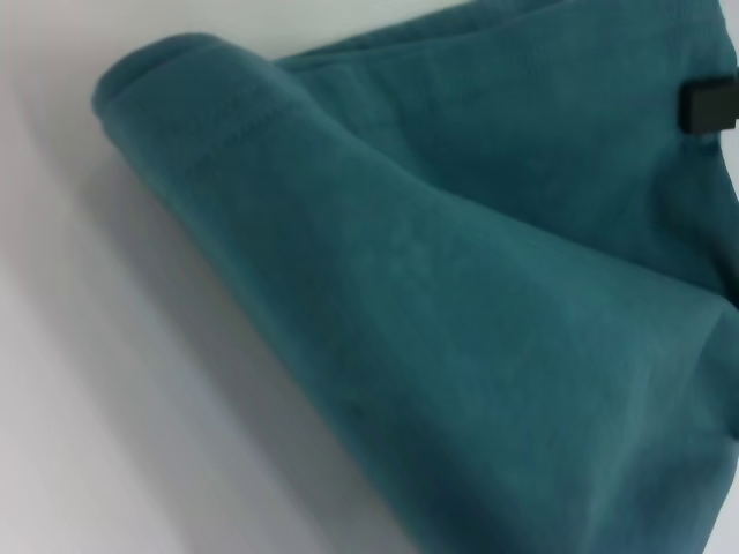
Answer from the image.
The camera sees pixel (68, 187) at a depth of 19.2 cm.
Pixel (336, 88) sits 22.5 cm from the camera.
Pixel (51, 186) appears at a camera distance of 19.0 cm.
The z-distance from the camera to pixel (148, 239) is 20.2 cm.
